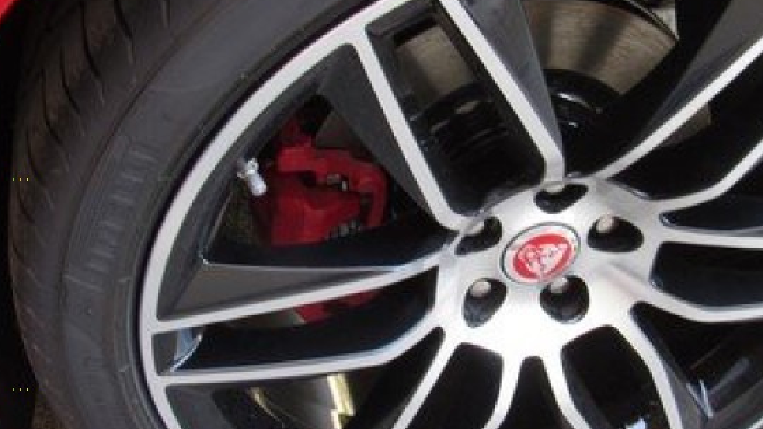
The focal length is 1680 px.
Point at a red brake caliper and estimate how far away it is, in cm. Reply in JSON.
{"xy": [317, 199], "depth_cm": 122.4}
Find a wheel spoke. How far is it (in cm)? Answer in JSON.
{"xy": [296, 279], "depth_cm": 106.8}
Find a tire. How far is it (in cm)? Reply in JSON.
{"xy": [498, 136], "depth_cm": 111.8}
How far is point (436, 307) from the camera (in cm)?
113.2
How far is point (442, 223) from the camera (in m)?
1.072
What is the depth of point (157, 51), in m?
0.940
